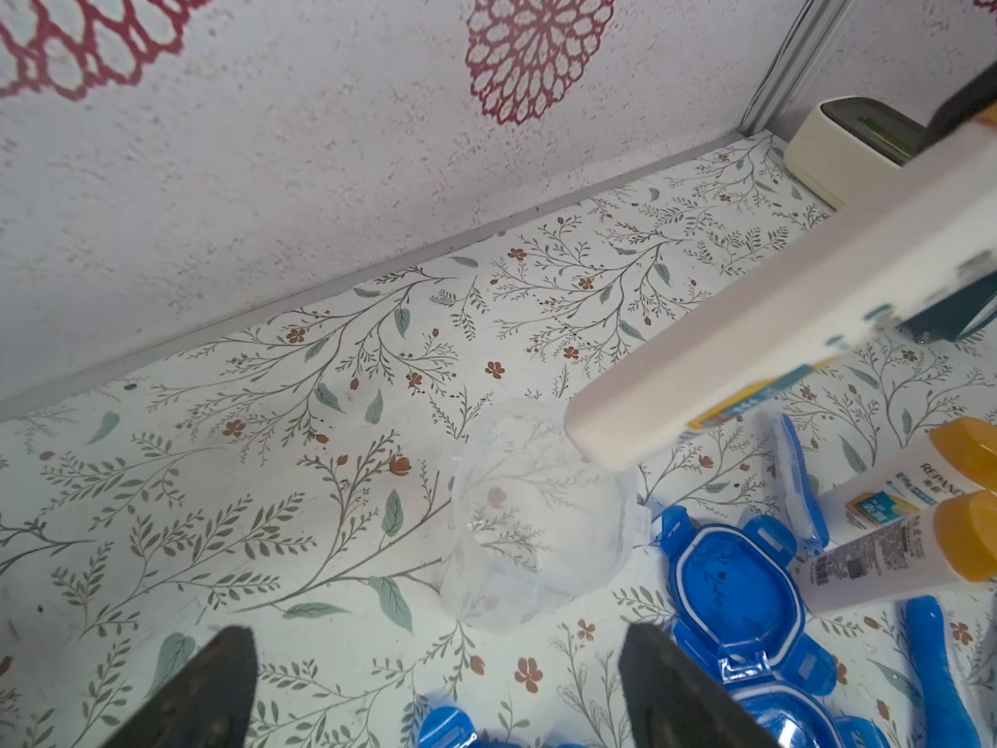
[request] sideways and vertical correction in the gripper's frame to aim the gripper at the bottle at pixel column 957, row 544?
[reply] 25.2 centimetres right, 8.1 centimetres down
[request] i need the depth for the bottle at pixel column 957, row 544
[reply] about 22.9 centimetres
